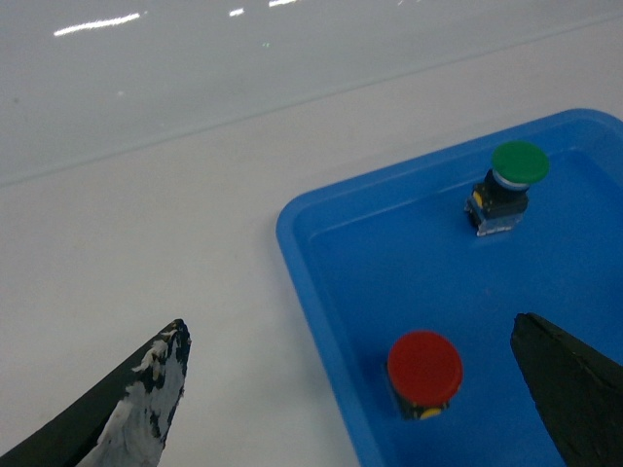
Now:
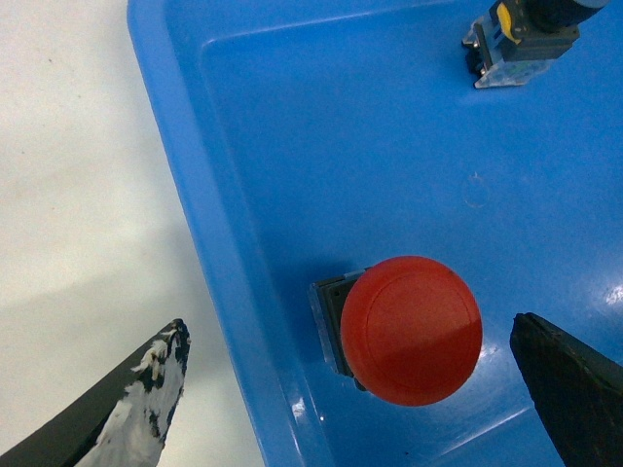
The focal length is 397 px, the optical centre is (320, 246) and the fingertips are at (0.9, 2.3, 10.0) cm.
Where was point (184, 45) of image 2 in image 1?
[301, 239]
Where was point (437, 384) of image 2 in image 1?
[441, 387]
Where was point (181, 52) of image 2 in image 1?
[300, 243]
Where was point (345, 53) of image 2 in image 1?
[393, 228]
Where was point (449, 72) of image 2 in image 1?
[459, 228]
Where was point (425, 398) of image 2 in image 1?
[435, 394]
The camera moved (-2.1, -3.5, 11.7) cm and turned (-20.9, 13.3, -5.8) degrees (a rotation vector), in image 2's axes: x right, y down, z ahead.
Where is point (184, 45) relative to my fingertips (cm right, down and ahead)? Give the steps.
In image 1: (301, 239)
Lens distortion: small, but the shift is too small to rely on once the turn is undone
Depth by eye ≈ 16.9 cm
Right of the camera ≈ -5.9 cm
Down from the camera ≈ -8.7 cm
From the fingertips = (right, down, depth) - fingertips = (-5.9, -8.7, 16.9) - (0.9, 2.3, 10.0) = (-6.8, -11.0, 6.9) cm
Would closing now pinch that exact spot? no
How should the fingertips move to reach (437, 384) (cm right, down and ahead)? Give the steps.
In image 1: (441, 387)
Lens distortion: small
Without the rotation = (441, 387) rotated by (20.9, -13.3, 5.8) degrees = (334, 240)
Shift in y = 240 - 384 = -144 px
Pixels from centre = 240 - 246 = -6 px
Depth = (focal length · move down - pixels from centre · move ahead) / shift = (397 · (-3.5) - (-6) · 11.7) / (-144) = (-1389.5 - (-70.2)) / (-144) = -1319.3 / (-144) = 9.2 cm
Right of the camera = (x - centre x) · depth / focal length = (437 - 320) · 9.2 / 397 = 2.7 cm
Down from the camera = (y - centre y) · depth / focal length = (384 - 246) · 9.2 / 397 = 3.2 cm
From the fingertips = (right, down, depth) - fingertips = (2.7, 3.2, 9.2) - (0.9, 2.3, 10.0) = (1.8, 0.9, -0.8) cm
Would closing now pinch that exact spot? yes
